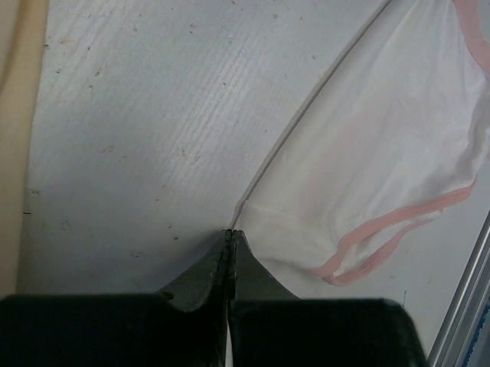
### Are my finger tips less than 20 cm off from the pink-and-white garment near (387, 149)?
Yes.

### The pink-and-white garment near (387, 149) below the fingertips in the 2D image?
No.

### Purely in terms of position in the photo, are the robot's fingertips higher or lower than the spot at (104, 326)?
Higher.

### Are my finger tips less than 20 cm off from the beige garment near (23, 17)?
Yes.

